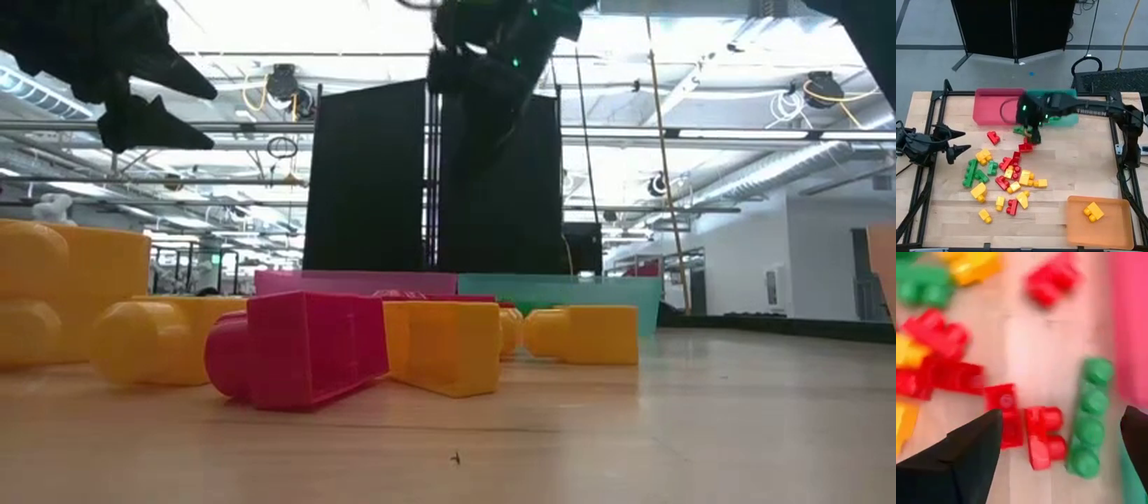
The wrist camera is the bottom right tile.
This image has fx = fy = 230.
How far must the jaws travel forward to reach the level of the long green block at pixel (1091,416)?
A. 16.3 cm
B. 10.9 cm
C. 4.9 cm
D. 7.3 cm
B
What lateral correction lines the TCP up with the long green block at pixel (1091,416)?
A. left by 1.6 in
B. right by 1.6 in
B
